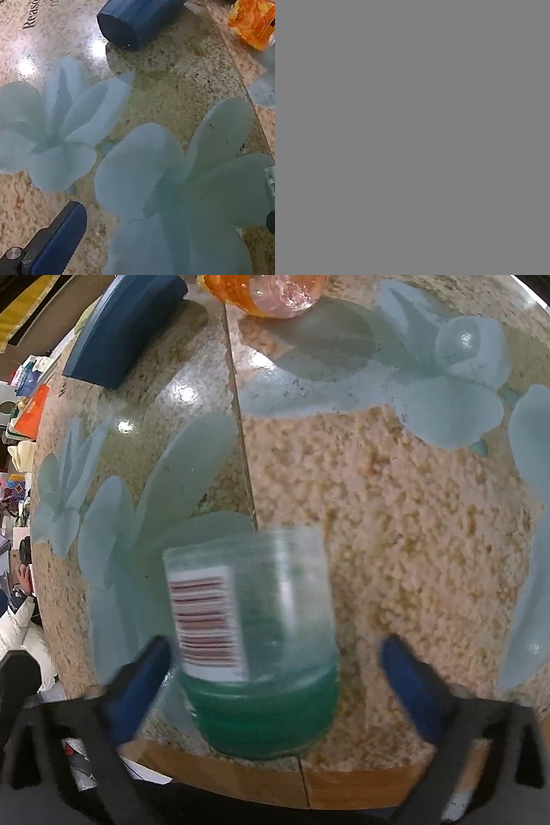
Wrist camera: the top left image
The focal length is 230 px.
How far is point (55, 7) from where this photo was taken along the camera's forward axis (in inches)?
11.23

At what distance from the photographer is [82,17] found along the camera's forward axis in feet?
0.893

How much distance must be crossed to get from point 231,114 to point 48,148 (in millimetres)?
184

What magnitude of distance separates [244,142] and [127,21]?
16.3 cm

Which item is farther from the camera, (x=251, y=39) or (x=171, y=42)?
(x=171, y=42)

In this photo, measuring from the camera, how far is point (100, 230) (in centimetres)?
18.7

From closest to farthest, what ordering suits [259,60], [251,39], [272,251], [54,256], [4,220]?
[54,256], [272,251], [4,220], [251,39], [259,60]

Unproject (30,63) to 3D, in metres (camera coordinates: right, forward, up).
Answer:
(-0.135, 0.252, 0.088)

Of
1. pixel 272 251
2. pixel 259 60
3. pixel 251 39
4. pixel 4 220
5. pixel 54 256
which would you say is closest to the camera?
pixel 54 256

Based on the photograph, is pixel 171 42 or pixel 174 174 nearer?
pixel 174 174

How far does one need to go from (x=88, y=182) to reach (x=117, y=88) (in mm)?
97

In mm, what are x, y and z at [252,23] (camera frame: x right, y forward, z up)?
(117, 202, 124)

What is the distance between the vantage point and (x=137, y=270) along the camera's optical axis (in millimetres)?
174

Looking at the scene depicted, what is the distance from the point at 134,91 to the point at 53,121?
3.46 inches

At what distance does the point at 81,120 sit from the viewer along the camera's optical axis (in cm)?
22.2

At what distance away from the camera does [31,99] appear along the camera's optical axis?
0.234 metres

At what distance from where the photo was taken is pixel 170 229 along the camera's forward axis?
0.184 m

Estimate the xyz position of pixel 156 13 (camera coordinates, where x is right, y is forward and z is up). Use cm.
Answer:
(1.4, 21.6, 12.9)

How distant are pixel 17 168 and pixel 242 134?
8.95 inches

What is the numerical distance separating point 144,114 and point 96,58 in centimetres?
8.9

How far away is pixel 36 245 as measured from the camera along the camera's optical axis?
78 mm

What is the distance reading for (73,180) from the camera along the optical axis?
0.666 feet

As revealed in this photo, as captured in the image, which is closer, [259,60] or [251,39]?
[251,39]
